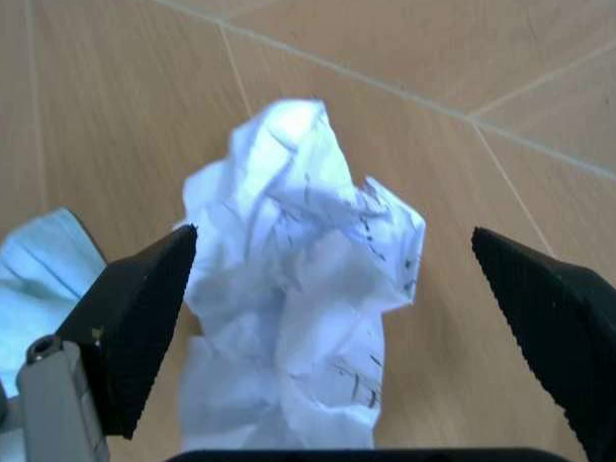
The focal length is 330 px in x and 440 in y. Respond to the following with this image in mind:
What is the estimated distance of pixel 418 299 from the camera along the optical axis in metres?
0.18

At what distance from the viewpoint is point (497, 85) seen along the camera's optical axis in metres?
0.23

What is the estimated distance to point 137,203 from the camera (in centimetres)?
19.2

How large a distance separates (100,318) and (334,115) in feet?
0.56

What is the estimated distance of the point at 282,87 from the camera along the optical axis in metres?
0.22

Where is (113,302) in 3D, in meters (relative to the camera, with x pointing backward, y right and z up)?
(-0.079, -0.048, -0.013)

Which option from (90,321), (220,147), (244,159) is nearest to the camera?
(90,321)

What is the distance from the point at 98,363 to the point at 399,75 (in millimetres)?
216

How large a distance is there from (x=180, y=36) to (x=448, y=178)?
20.0 cm

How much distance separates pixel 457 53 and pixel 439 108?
0.04 m

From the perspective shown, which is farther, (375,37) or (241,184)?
(375,37)

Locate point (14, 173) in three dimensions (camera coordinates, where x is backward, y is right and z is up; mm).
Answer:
(-199, -185, 27)

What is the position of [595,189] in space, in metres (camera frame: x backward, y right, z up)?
(-0.199, 0.173, 0.019)

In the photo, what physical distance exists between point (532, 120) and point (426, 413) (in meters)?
0.16

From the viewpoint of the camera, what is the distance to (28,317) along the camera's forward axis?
14.9 cm

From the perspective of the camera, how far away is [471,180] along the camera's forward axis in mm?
200

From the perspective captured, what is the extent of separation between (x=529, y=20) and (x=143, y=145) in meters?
0.28

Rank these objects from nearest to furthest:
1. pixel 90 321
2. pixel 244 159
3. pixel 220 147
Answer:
pixel 90 321 → pixel 244 159 → pixel 220 147

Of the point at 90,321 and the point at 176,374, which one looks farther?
the point at 176,374

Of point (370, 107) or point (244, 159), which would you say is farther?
point (370, 107)

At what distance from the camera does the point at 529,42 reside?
238 millimetres

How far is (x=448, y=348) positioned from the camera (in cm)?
16.8

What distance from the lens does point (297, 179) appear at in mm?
147
